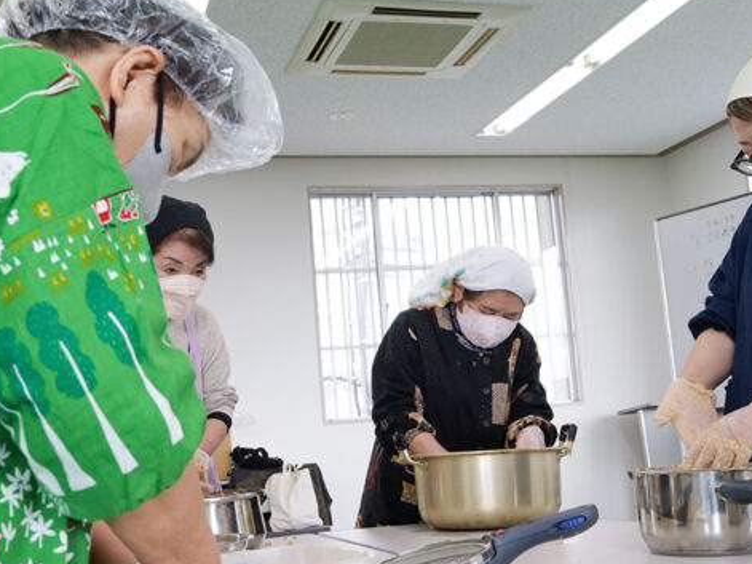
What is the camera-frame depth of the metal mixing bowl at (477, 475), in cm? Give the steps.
Edge pixels: (400, 461), (576, 433)
Actual size parallel to the image plane ≈ 35.8 cm
Size in pixels = sqrt((576 - 400)^2 + (461 - 433)^2) = 178 px
Focal length ≈ 930 px
Depth = focal length * actual size / size in pixels = 930 * 35.8 / 178 = 187.0 cm
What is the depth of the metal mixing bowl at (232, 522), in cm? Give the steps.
Edge pixels: (208, 521), (265, 521)
Actual size parallel to the image plane ≈ 10.2 cm
Size in pixels = 265 - 208 = 57 px
Depth = focal length * actual size / size in pixels = 930 * 10.2 / 57 = 166.4 cm
